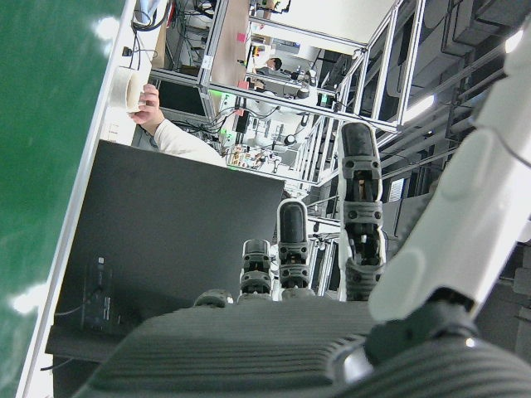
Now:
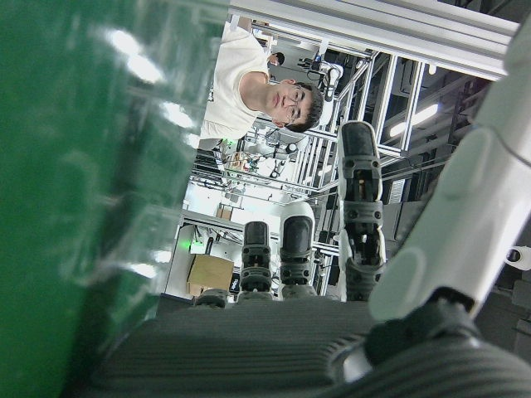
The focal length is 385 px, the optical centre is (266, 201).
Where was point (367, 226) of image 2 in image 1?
moved
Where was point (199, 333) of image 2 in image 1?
on the gripper
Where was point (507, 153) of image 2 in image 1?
moved
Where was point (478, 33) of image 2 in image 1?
out of view
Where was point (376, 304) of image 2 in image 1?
on the gripper
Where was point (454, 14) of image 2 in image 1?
out of view
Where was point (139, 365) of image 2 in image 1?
on the gripper
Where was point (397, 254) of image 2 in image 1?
on the gripper
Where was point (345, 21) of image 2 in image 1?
out of view
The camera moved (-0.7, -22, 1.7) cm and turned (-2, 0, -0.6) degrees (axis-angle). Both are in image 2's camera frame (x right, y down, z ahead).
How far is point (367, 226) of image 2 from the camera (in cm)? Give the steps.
Same point in image 1: it moved, so can't triangulate
Depth by eye ≈ 17.3 cm
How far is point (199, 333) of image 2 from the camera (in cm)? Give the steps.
Same point in image 1: it moves with the camera, so can't triangulate
Depth by eye ≈ 9.0 cm
